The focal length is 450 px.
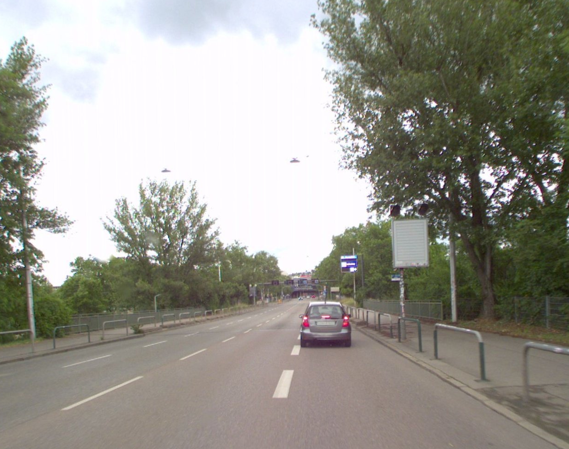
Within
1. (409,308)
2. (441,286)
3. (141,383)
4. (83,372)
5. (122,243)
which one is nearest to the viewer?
(141,383)

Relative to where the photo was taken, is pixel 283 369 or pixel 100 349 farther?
pixel 100 349

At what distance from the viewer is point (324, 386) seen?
25.2ft

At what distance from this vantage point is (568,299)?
1670 centimetres

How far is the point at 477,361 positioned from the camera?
376 inches

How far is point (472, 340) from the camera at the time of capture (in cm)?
1372

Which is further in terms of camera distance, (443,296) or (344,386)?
(443,296)

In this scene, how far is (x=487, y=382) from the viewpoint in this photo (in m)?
7.31

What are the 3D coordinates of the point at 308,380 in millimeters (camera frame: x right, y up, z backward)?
(447, -2978, -8273)

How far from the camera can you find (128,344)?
18.9 metres

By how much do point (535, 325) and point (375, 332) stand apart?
20.3 feet

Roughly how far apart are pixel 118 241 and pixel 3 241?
101 feet

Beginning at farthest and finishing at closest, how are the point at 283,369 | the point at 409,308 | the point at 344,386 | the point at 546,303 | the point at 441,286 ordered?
the point at 409,308, the point at 441,286, the point at 546,303, the point at 283,369, the point at 344,386

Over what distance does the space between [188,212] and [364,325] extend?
37905 mm

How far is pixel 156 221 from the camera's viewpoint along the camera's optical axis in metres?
58.1

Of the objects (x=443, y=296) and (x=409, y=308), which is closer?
(x=443, y=296)

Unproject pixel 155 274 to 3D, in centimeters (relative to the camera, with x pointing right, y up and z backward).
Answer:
(-1805, -699, -6208)

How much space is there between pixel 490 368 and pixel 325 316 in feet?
20.9

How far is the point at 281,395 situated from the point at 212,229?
60359mm

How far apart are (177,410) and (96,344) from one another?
643 inches

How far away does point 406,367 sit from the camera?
972cm

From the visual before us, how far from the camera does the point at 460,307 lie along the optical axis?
23.2 metres

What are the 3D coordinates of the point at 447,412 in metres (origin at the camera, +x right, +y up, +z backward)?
(2.20, -2.50, -5.73)
